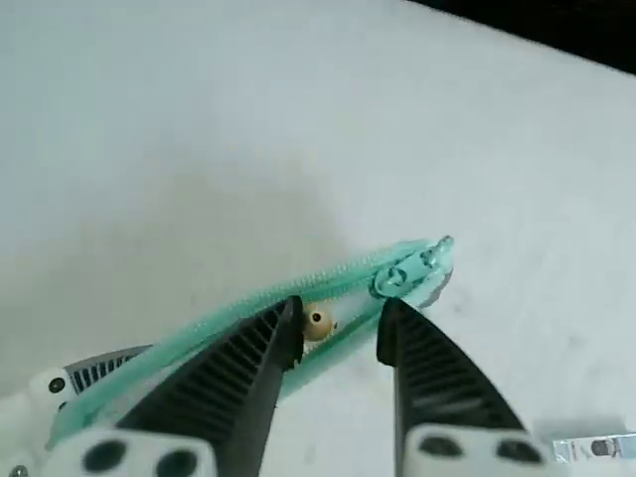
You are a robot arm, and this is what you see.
[request] How far from the camera would you say pixel 506,338 is?
[reply] About 316 mm.
[request] Work out whether pixel 442,441 or pixel 467,40 is the more distant one.
[reply] Pixel 467,40.
[request] What is the distance between the camera and pixel 90,167?
[reply] About 359 mm.
[request] How far into the scene is pixel 68,190, counting from the camera?
[reply] About 354 mm.
[request] Let me know the depth of pixel 553,188.
[reply] About 344 mm.
[request] Where along the depth axis is pixel 322,189, counting from the camera?
[reply] About 349 mm.
